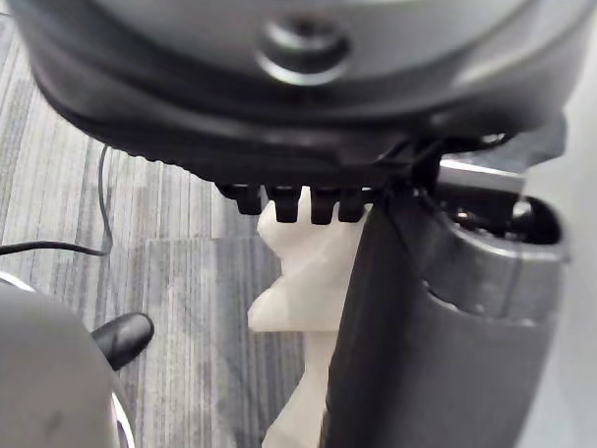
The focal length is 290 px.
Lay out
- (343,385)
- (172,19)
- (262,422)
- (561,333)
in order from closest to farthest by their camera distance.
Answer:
(172,19), (343,385), (561,333), (262,422)

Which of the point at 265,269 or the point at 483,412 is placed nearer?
the point at 483,412

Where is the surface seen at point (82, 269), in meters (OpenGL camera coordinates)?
(-0.397, -0.085, -0.557)

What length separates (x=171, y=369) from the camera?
538 millimetres

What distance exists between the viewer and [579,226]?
0.431ft

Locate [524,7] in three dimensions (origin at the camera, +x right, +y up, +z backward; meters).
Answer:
(0.033, 0.031, -0.041)

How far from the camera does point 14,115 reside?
0.613m

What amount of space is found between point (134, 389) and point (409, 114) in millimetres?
636

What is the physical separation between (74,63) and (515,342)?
3.44 inches

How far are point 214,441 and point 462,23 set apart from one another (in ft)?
2.169

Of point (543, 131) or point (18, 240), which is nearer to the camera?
point (543, 131)

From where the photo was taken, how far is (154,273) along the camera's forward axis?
22.81 inches

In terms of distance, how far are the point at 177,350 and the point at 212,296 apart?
0.371 ft

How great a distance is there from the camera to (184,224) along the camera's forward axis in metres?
0.619

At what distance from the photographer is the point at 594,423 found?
0.122 meters

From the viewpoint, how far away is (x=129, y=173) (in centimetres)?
62.7

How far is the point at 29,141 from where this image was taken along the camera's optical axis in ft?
1.992

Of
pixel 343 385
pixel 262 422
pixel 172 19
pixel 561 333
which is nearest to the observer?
pixel 172 19

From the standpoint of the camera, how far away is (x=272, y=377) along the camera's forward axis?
0.571m

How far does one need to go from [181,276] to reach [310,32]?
1.984 feet

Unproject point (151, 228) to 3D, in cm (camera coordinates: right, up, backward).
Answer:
(-29.2, -1.0, -60.4)

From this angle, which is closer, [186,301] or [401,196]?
[401,196]

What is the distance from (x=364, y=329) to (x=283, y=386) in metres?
0.596
